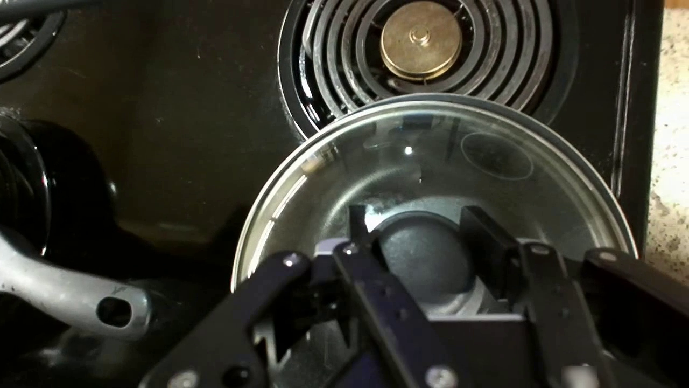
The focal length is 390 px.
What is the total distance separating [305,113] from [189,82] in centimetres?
11.5

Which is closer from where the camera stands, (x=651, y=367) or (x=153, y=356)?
(x=651, y=367)

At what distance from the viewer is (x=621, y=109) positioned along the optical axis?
0.281m

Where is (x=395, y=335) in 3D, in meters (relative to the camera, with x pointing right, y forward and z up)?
(0.010, 0.080, -0.028)

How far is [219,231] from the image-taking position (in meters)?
0.331

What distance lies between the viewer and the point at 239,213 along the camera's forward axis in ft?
1.083

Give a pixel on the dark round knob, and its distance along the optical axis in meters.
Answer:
(424, 253), 0.157 meters

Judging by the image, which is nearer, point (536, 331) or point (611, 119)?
point (536, 331)

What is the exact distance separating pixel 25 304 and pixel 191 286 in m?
0.166

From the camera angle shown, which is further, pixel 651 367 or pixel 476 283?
pixel 476 283

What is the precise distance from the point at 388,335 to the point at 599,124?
0.911ft

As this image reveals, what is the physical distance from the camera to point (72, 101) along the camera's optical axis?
0.376m

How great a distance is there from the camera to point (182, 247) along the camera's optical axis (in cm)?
33.6

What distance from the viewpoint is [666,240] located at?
31.5 centimetres

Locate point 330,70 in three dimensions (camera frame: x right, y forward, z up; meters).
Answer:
(-0.013, 0.319, 0.100)

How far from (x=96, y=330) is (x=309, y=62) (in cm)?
24.1

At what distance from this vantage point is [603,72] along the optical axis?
288 mm

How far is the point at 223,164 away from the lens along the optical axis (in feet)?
1.111
